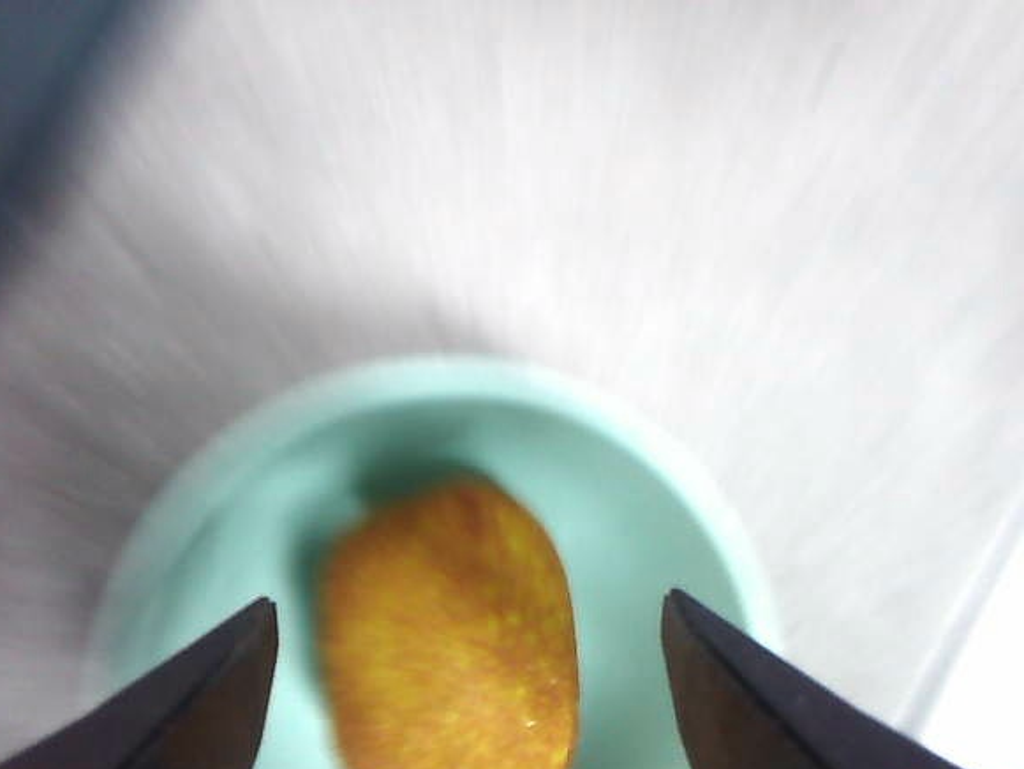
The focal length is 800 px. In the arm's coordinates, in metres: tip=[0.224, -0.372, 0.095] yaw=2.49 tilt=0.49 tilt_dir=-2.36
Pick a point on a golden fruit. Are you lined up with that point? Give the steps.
Golden fruit: pixel (450, 655)
Spot straight below the gripper: (467, 598)
Gap right in the picture ≈ -0.004 m
Gap up in the picture ≈ -0.010 m
Picture right, in the arm's axes = (cos(yaw), sin(yaw)) = (cos(2.49), sin(2.49)) = (-0.795, 0.606)
Picture up, in the arm's axes = (-sin(yaw), cos(yaw)) = (-0.606, -0.795)
Move = gap right × picture right + gap up × picture up = -0.004 × (-0.795, 0.606) + (-0.010) × (-0.606, -0.795) = (0.009, 0.006) m
New position = tip + move = (0.224, -0.372) + (0.009, 0.006) = (0.233, -0.366) m
Distance to move = √(0.009² + 0.006²) = 0.011 m
Lined up (within 0.02 m)? 0.011 < 0.02, so yes
